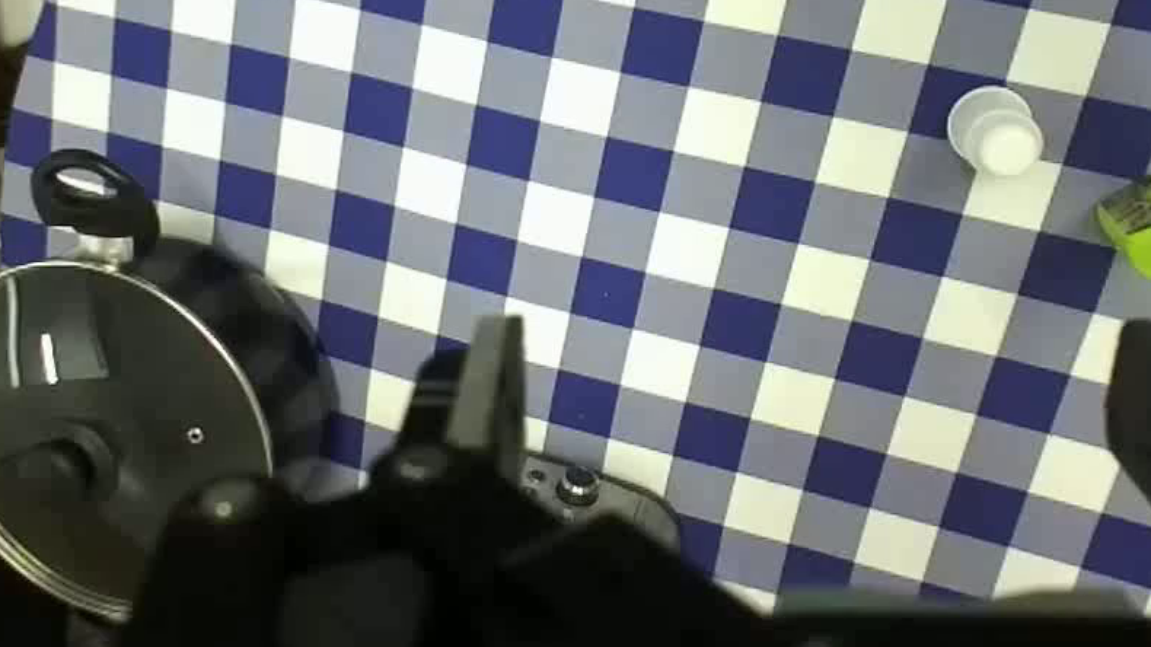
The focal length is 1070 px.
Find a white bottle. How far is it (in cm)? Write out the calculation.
Position in the image: (995, 136)
Edge pixels: (956, 151), (1030, 114)
Size in pixels = √((1030 - 956)² + (151 - 114)²) = 83 px
Real size ≈ 4.2 cm
Distance = focal length × real size / size in pixels = 1070 × 4.2 / 83 = 54.1 cm
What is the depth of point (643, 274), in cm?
68.9
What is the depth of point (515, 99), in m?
0.679
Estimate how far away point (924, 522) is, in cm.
69.1
